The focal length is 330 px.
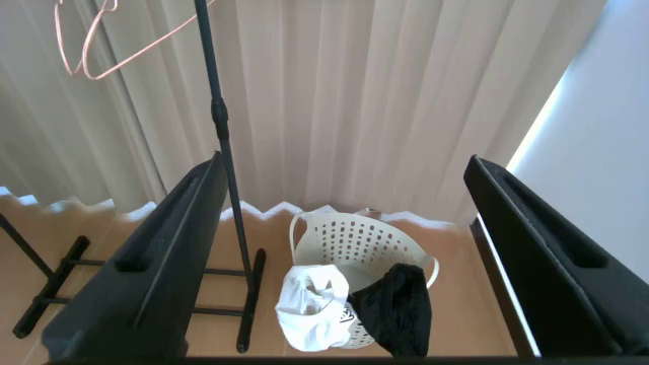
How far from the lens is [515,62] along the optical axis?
1017 mm

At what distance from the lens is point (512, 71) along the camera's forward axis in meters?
1.03

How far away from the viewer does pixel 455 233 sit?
1.57m

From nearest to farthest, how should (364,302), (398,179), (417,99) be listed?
(364,302), (417,99), (398,179)

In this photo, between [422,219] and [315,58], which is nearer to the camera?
[315,58]

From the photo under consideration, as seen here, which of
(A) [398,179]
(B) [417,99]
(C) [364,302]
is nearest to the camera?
(C) [364,302]

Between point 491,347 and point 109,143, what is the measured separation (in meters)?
1.63

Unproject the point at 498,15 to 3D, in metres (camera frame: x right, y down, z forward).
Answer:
(0.494, -0.474, 0.921)

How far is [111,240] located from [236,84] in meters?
0.91

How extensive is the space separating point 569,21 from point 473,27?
265 mm

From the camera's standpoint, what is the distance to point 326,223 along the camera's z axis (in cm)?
118.3

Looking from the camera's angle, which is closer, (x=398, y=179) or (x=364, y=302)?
(x=364, y=302)

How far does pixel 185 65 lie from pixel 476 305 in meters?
1.38

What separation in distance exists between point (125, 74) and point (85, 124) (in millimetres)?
299

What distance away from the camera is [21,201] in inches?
59.81

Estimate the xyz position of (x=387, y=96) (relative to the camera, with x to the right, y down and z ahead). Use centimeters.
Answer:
(22.1, -29.6, 113.0)

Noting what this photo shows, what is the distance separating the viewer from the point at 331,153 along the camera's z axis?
1.32 meters

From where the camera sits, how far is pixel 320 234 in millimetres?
1199

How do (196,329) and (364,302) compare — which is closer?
(364,302)

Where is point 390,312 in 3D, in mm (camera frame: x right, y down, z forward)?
(178, 343, 868)

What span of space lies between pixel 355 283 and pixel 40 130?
1332 millimetres

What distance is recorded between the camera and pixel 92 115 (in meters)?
1.17

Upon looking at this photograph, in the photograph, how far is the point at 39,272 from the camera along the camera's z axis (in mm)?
1275
